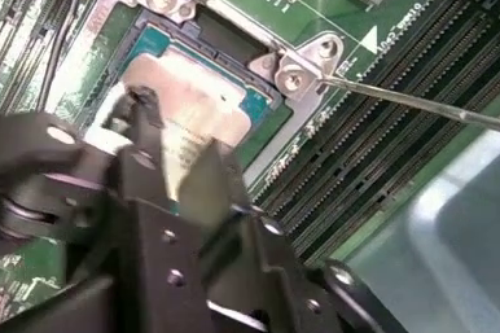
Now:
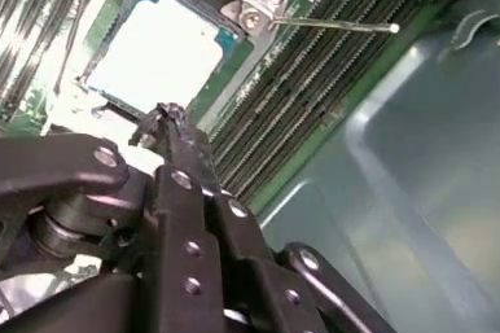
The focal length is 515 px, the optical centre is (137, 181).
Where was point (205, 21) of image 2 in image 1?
[227, 81]
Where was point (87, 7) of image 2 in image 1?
[63, 60]
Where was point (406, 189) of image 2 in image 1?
out of view
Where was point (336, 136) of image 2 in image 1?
[395, 223]
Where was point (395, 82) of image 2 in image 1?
[482, 158]
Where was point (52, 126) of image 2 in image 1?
hidden
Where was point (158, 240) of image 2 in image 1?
on the gripper
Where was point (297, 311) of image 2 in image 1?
on the gripper
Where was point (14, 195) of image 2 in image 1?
on the gripper
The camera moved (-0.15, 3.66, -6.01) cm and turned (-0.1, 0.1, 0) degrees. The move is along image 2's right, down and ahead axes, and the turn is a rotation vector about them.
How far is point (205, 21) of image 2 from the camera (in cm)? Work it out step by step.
Same point in image 1: (227, 81)
Lens distortion: small
With the camera's turn undone = (227, 81) rotated by (0.1, -0.1, 0) degrees = (226, 80)
Parallax in y = 80 - 21 = 59 px
Pixels from centre = 80 - 181 = -101 px
Depth = (focal length * move down - pixels from centre * move ahead) / parallax = (515 * 3.66 - (-101) * (-6.01)) / 59 = (1884.9 - 607.01) / 59 = 1277.89 / 59 = 21.7 cm
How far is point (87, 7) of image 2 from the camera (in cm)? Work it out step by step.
Same point in image 1: (63, 60)
Lens distortion: small
With the camera's turn undone = (63, 60) rotated by (0.1, -0.1, 0) degrees = (62, 59)
Parallax in y = 59 - 7 = 52 px
Pixels from centre = 59 - 181 = -122 px
Depth = (focal length * move down - pixels from centre * move ahead) / parallax = (515 * 3.66 - (-122) * (-6.01)) / 52 = (1884.9 - 733.22) / 52 = 1151.68 / 52 = 22.1 cm
